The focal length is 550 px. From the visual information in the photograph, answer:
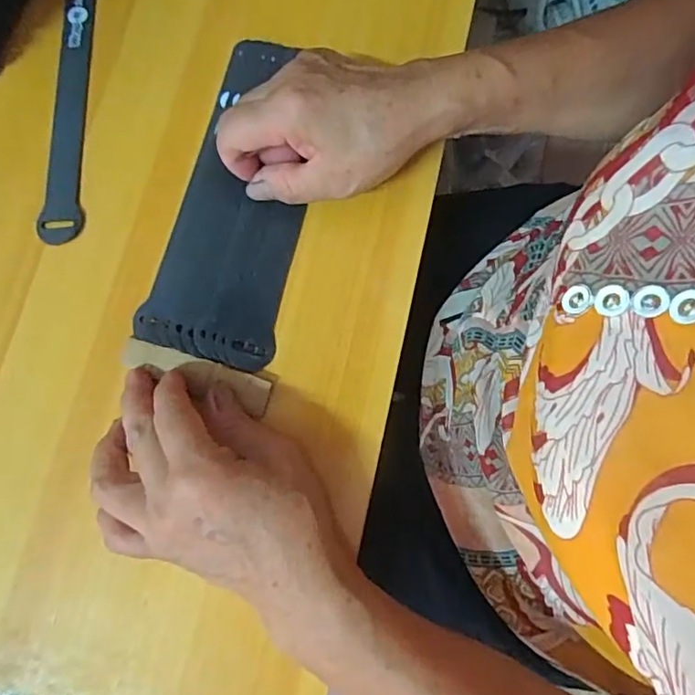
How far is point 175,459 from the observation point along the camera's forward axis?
9.75 inches

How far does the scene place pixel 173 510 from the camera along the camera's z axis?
0.246 meters

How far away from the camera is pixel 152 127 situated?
0.343m

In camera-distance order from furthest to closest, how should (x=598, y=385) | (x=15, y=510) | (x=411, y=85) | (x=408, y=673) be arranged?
(x=15, y=510) > (x=411, y=85) > (x=408, y=673) > (x=598, y=385)

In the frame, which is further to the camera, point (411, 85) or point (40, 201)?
point (40, 201)

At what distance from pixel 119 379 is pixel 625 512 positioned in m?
0.255

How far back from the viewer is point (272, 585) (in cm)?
24.8

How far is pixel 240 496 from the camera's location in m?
0.244

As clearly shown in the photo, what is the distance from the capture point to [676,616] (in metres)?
0.159

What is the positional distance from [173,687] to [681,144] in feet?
1.078

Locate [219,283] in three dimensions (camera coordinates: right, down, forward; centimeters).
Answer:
(-7.5, -3.8, 32.1)

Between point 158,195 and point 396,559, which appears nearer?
point 158,195

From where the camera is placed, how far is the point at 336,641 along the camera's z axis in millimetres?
244

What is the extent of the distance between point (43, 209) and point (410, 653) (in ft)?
1.021

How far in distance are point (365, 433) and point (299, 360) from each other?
0.178ft

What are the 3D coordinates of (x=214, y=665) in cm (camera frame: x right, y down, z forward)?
(-6.8, 16.2, 29.1)

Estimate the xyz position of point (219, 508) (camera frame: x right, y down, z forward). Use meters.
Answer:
(-0.055, 0.069, 0.241)

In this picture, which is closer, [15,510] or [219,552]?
[219,552]

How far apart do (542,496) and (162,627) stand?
0.667 ft

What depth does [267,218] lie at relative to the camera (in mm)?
335

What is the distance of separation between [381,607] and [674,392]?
157mm

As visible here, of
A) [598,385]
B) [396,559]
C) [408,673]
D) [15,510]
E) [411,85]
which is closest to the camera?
[598,385]

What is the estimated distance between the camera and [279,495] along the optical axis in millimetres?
251
